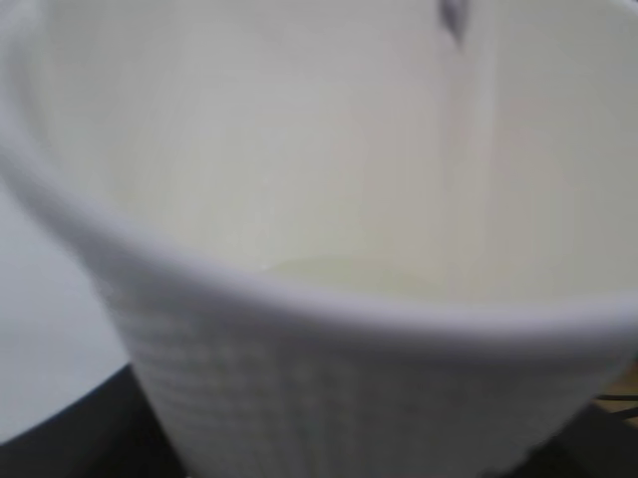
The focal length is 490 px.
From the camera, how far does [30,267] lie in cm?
34.5

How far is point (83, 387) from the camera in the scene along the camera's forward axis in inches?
10.82

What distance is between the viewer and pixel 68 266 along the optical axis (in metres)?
0.350

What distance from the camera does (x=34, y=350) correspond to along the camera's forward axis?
29.1 cm

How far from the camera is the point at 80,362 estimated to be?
289 mm

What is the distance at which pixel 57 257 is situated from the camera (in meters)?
0.354

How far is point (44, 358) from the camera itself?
0.939 feet

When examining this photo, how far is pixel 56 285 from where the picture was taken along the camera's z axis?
0.333m

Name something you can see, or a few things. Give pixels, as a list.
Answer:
- cup [329,378]
